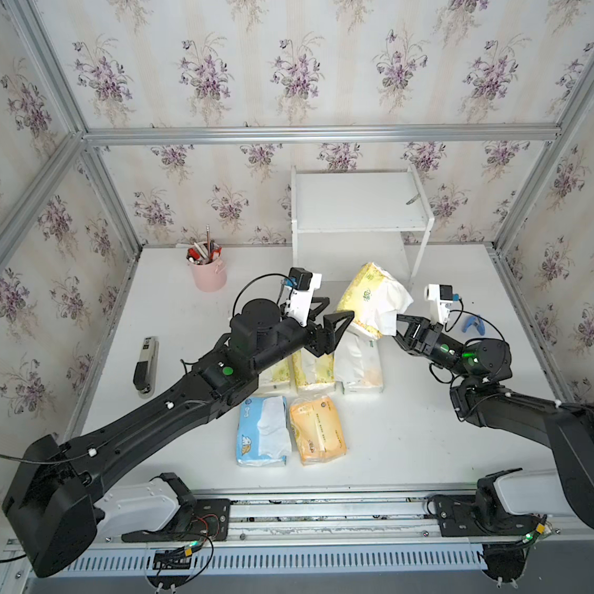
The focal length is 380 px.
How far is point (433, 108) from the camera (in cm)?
94.9
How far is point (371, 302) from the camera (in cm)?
69.6
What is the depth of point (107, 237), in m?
1.117
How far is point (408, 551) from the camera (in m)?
0.718
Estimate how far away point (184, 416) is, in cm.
49.3
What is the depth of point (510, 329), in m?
1.045
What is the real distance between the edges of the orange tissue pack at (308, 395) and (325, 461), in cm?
14.1
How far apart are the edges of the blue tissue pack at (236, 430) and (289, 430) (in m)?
0.114
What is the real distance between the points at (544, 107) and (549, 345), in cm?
62.0
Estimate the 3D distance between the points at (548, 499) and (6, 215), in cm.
101.9
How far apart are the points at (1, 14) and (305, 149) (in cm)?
66.6
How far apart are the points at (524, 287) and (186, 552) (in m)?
1.114
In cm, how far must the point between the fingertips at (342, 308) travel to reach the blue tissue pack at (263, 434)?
32.2
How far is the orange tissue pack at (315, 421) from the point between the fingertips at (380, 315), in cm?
29.1
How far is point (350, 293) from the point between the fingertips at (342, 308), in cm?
3.2
